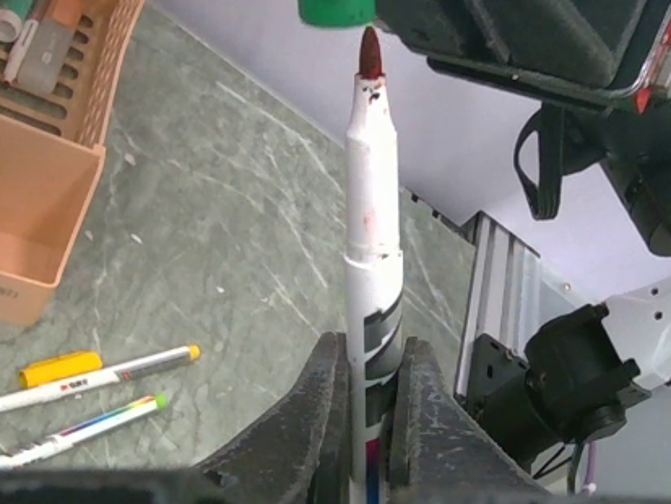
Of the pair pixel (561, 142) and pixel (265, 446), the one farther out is pixel (561, 142).
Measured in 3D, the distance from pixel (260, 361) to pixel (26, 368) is 15.1 centimeters.
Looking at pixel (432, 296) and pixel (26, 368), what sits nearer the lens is pixel (26, 368).
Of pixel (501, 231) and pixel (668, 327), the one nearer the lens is pixel (668, 327).
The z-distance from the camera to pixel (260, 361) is 49.8 centimeters.
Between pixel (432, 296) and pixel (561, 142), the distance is 41.3 centimeters.
